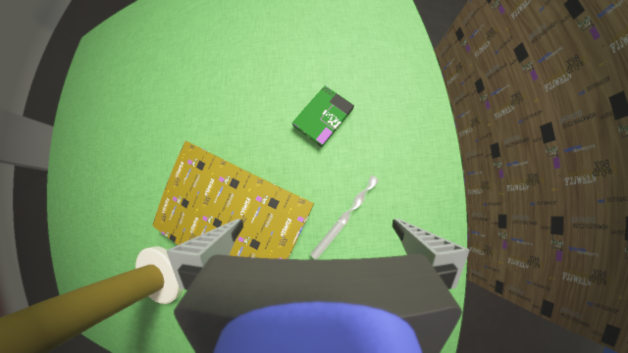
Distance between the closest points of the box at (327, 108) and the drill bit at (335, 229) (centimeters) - 7.1 cm
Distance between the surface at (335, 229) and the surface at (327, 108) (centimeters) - 15.1 cm
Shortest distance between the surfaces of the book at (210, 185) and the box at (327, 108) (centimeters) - 6.7 cm
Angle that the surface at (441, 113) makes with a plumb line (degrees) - 90 degrees
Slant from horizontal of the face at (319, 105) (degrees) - 0 degrees
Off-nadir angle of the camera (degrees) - 6 degrees
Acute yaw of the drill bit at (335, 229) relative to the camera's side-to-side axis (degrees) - 52 degrees
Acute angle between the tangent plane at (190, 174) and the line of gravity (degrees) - 90 degrees
